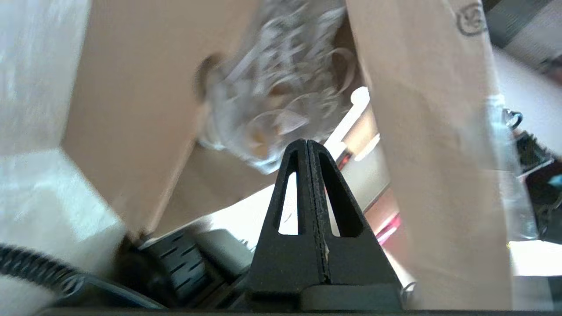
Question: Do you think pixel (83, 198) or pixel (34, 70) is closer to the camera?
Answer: pixel (34, 70)

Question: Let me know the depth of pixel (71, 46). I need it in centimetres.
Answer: 19.8 cm

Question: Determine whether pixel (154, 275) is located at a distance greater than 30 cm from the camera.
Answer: yep

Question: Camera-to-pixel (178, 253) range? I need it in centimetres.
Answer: 41.5 cm

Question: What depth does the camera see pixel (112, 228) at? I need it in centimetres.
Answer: 39.0 cm

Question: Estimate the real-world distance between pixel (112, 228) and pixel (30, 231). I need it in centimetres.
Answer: 11.1 cm

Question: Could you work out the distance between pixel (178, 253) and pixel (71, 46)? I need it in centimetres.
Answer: 30.5 cm

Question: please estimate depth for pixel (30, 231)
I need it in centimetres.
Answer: 28.3 cm

